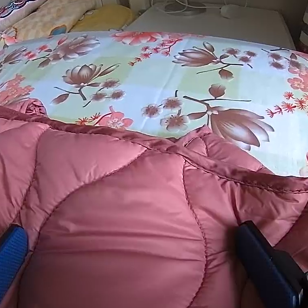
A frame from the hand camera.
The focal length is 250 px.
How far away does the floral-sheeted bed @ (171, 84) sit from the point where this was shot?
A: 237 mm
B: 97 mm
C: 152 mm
A
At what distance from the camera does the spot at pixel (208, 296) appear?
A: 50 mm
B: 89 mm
B
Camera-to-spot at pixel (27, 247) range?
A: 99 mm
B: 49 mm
A
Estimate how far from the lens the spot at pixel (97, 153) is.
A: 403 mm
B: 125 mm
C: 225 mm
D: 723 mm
B
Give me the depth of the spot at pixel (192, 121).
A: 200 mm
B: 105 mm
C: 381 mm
A
